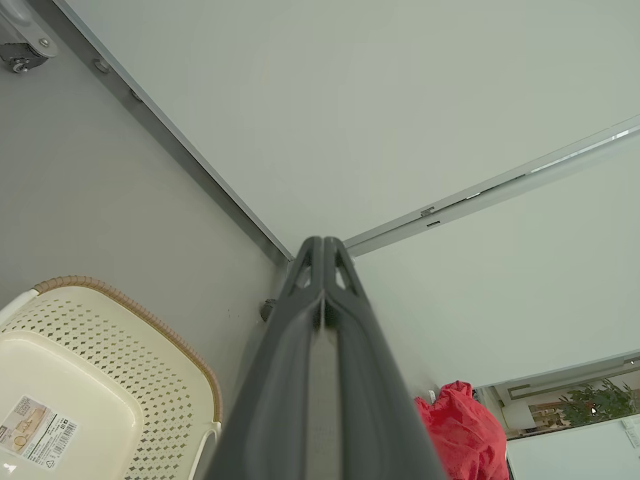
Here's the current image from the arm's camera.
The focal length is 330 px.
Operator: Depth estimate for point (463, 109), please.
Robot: approx. 0.668 m
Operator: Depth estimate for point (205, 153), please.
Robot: approx. 0.752 m
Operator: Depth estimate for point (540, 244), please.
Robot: approx. 0.901 m
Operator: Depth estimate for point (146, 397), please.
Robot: approx. 0.493 m
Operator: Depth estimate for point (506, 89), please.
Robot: approx. 0.638 m
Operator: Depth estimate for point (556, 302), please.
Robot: approx. 1.060 m
